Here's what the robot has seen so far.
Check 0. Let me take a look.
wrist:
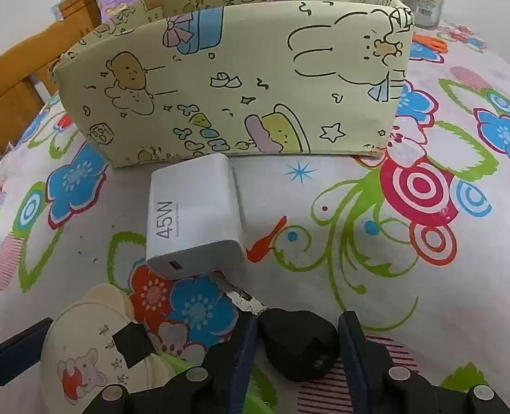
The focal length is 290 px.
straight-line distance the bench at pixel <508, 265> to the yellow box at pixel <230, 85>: 18.1 cm
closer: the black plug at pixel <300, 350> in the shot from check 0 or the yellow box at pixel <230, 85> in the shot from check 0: the black plug
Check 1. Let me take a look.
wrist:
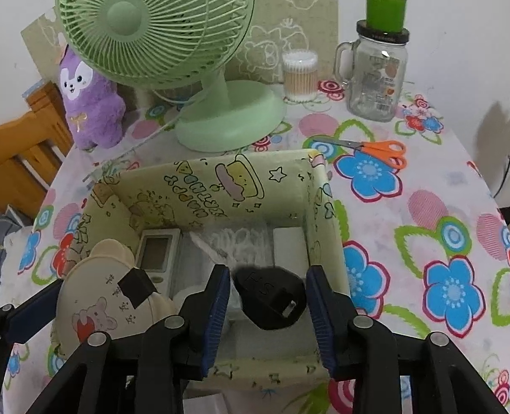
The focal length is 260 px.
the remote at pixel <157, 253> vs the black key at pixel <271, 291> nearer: the black key
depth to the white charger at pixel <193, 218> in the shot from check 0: 13.1 cm
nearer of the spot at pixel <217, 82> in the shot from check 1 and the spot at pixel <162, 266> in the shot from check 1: the spot at pixel <162, 266> in the shot from check 1
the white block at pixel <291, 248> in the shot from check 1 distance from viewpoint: 20.0 cm
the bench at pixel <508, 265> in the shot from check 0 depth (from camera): 11.2 cm
